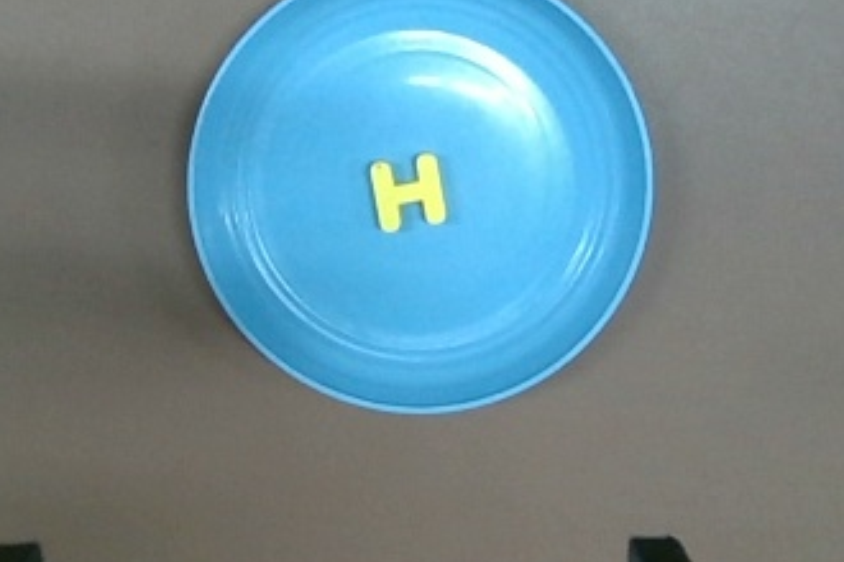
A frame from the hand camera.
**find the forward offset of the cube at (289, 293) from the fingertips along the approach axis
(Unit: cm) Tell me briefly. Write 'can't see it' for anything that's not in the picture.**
can't see it

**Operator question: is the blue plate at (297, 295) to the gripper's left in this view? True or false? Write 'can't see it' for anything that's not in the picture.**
true

